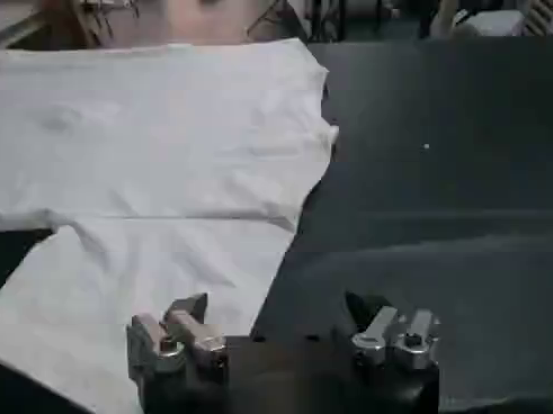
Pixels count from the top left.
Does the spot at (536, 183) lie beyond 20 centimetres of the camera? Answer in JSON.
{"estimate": true}
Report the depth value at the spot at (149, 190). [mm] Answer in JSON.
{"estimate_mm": 322}
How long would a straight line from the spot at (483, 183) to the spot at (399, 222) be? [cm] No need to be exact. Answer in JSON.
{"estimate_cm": 10}
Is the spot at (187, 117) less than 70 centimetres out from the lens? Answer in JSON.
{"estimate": true}
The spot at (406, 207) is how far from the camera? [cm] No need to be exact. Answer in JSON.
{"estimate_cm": 31}
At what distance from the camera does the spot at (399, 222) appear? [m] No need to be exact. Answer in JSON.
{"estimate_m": 0.29}
